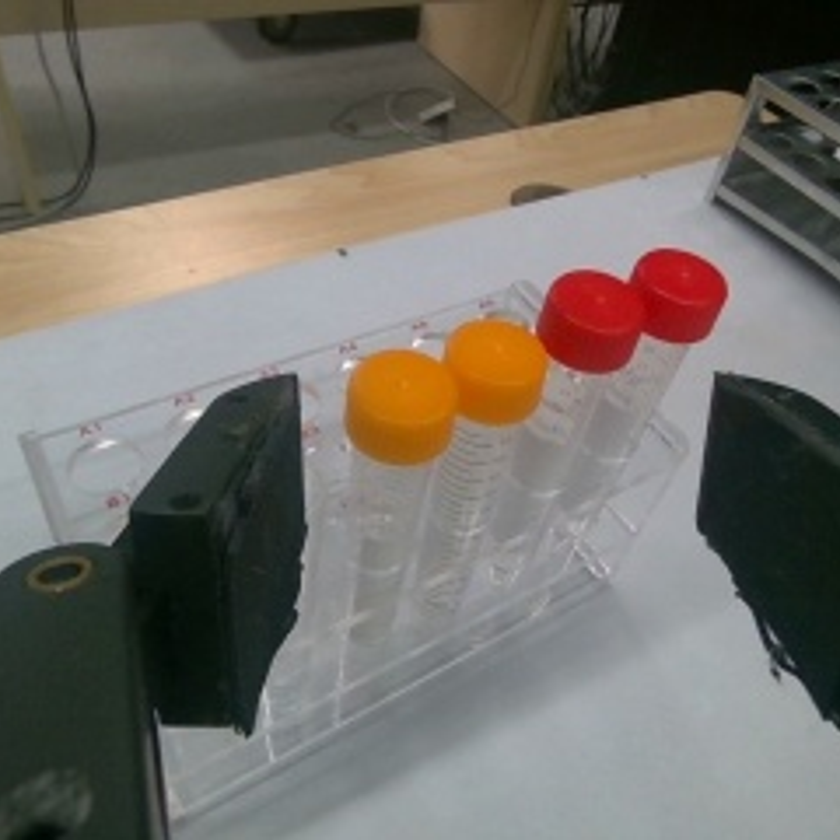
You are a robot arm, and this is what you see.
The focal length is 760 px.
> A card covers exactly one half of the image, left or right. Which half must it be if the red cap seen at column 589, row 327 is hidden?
right
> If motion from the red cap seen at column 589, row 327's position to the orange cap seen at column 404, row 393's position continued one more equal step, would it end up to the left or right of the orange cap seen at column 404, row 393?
left
